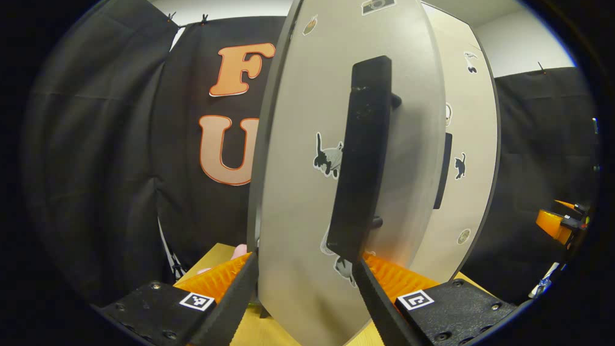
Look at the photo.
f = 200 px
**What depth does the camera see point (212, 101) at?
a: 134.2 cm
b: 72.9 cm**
b

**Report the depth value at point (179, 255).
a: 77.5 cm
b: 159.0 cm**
a

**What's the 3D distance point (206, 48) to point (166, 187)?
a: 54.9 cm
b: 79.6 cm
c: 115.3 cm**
b

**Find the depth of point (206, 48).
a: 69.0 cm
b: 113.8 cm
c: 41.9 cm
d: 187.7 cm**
a

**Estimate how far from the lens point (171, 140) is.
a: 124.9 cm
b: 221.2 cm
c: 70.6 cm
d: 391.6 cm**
c

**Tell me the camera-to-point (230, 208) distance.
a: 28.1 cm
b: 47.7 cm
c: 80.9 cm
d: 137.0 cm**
c

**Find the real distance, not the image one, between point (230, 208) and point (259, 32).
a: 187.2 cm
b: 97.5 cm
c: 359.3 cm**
b

